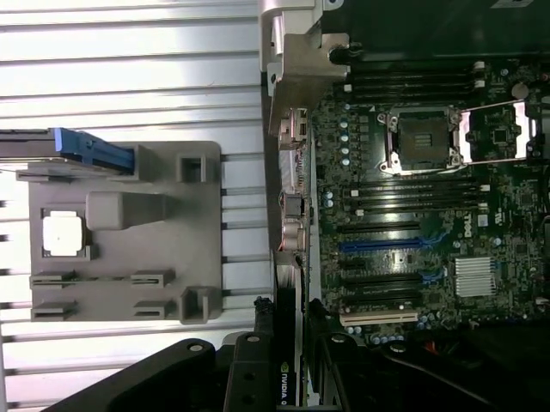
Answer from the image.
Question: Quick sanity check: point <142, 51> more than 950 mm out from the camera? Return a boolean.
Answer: False

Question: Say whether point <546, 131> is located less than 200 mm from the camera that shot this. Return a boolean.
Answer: False

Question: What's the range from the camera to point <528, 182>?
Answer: The distance from the camera to point <528, 182> comes out to 388 mm.

